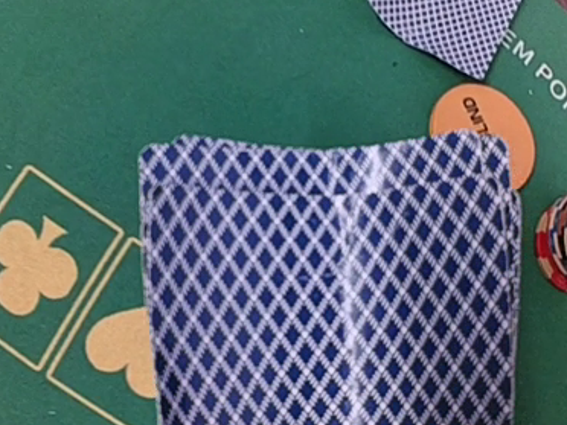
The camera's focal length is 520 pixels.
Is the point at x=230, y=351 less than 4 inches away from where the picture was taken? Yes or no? Yes.
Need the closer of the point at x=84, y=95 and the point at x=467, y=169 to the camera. point at x=467, y=169
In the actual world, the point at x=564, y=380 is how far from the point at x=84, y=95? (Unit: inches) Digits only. 9
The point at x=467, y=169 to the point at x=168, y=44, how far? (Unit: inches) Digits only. 6
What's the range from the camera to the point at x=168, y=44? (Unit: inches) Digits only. 7
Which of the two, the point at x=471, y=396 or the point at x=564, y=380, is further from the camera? point at x=564, y=380
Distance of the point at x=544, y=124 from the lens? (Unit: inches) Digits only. 8
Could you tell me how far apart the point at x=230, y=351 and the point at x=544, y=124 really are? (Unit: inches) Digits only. 8
